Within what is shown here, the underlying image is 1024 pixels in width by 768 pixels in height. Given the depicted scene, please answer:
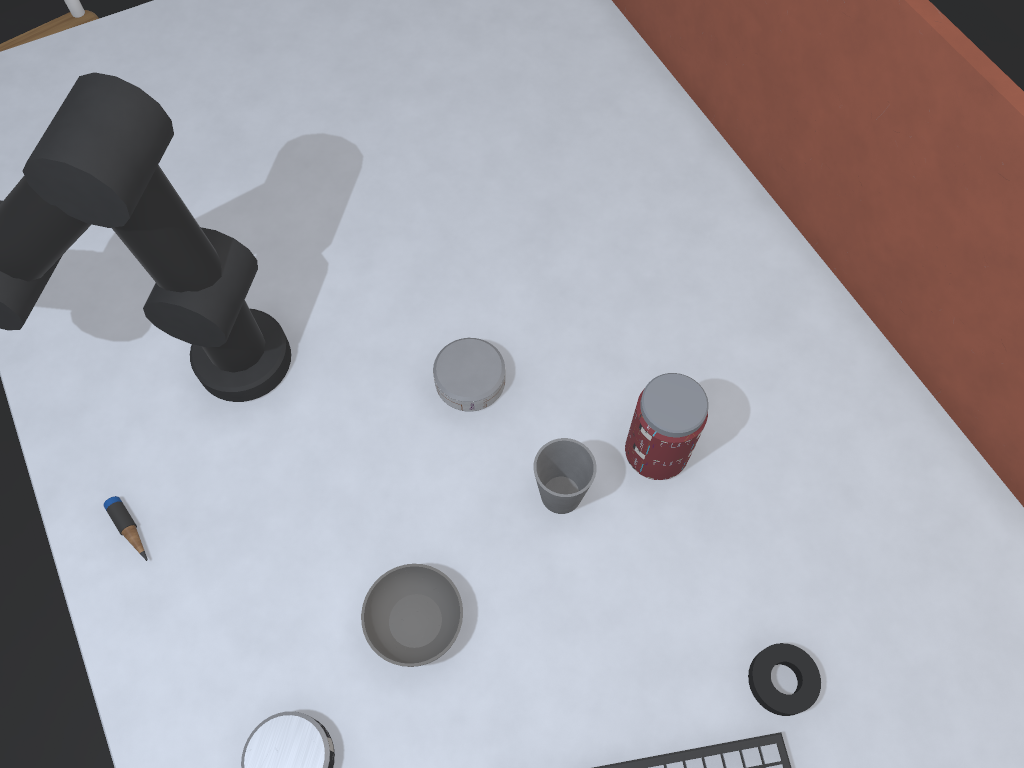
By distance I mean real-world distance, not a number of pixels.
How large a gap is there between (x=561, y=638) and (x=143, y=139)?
0.625 meters

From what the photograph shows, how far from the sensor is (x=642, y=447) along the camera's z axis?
949 mm

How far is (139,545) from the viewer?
3.169 feet

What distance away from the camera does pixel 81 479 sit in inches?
39.92

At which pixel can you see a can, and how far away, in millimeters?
(469, 374), 1033 millimeters

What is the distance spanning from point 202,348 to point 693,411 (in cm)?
57.6

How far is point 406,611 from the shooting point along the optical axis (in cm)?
94.2

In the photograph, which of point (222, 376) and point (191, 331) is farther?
point (222, 376)

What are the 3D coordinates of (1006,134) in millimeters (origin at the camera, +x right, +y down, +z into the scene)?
(449, -227, 804)

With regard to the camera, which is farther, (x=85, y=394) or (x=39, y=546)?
(x=39, y=546)

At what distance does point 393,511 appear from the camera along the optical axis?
99.6cm

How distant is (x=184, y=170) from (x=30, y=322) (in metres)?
0.286

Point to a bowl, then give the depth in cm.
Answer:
[412,615], 94.0 cm

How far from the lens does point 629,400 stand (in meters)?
1.056

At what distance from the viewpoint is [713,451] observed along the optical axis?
1027 mm

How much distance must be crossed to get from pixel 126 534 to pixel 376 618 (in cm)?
29.4

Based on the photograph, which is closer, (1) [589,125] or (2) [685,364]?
(2) [685,364]

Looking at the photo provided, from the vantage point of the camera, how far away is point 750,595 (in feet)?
3.124

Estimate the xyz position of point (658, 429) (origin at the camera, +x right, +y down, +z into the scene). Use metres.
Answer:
(0.148, 0.046, 0.897)
